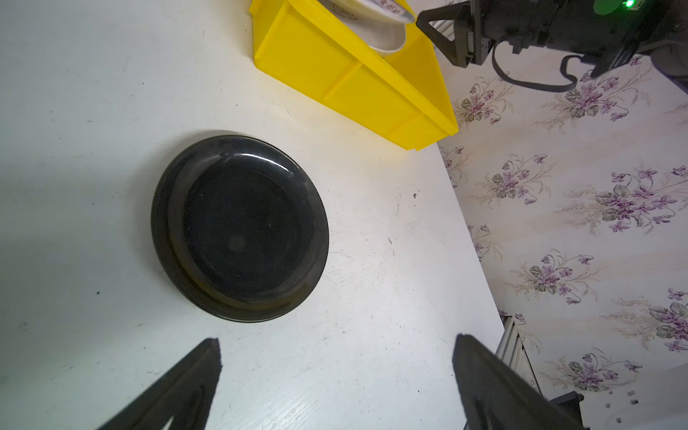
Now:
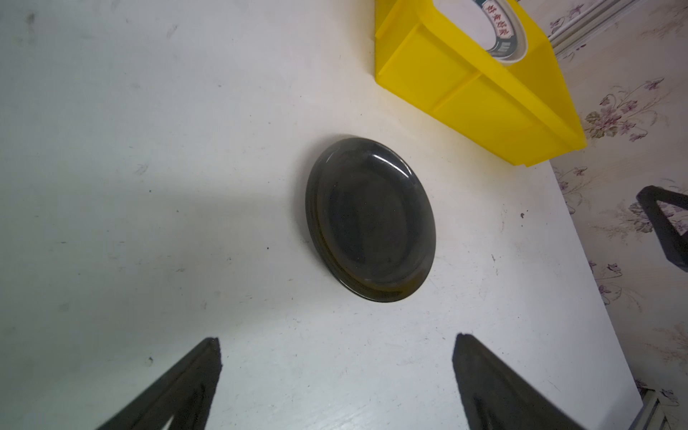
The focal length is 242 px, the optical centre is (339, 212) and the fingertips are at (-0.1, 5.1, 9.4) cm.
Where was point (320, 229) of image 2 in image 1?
[176, 258]
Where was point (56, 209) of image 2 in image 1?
out of view
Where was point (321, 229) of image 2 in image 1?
[178, 257]
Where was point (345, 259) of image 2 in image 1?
[216, 287]
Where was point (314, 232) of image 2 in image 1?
[168, 264]
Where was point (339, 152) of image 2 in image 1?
[199, 156]
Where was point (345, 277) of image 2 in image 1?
[218, 305]
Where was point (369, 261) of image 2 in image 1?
[252, 276]
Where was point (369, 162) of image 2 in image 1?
[245, 163]
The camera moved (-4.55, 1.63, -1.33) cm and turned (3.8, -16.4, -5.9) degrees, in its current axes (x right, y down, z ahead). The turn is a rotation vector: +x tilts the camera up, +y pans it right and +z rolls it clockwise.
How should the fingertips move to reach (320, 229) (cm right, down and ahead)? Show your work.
Match in image 1: (176, 258)
Lens distortion: small
With the camera's turn undone = (176, 258) rotated by (-3.8, 16.4, 5.9) degrees = (257, 256)
Shift in x = 257 − 320 = -63 px
Pixels from centre = 257 − 339 = -82 px
Depth = (focal length × move right − pixels from centre × move ahead) / shift = (242 × (-4.55) − (-82) × (-1.33)) / (-63) = (-1101.1 − 109.06) / (-63) = -1210.16 / (-63) = 19.2 cm
Right of the camera = (x − centre x) × depth / focal length = (320 − 339) × 19.2 / 242 = -1.5 cm
Down from the camera = (y − centre y) × depth / focal length = (229 − 212) × 19.2 / 242 = 1.3 cm
From the fingertips = (right, down, depth) − fingertips = (-1.5, 1.3, 19.2) − (-0.1, 5.1, 9.4) = (-1.4, -3.8, 9.8) cm
Would the fingertips close on that exact spot? no
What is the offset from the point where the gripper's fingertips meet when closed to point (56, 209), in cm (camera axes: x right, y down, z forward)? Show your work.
Match in image 1: out of view, so can't triangulate
Depth by eye ≈ 13.6 cm
Right of the camera = (x − centre x) × depth / focal length = (56 − 339) × 13.6 / 242 = -15.9 cm
Down from the camera = (y − centre y) × depth / focal length = (209 − 212) × 13.6 / 242 = -0.2 cm
From the fingertips = (right, down, depth) − fingertips = (-15.9, -0.2, 13.6) − (-0.1, 5.1, 9.4) = (-15.8, -5.3, 4.2) cm
Would the fingertips close on that exact spot? no
